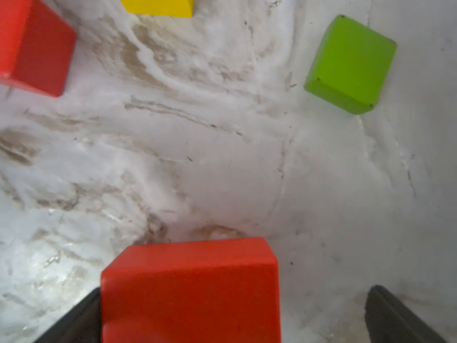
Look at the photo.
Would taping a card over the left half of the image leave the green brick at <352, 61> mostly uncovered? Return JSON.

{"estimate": "yes"}

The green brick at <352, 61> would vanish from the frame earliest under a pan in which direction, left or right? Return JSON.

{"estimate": "left"}

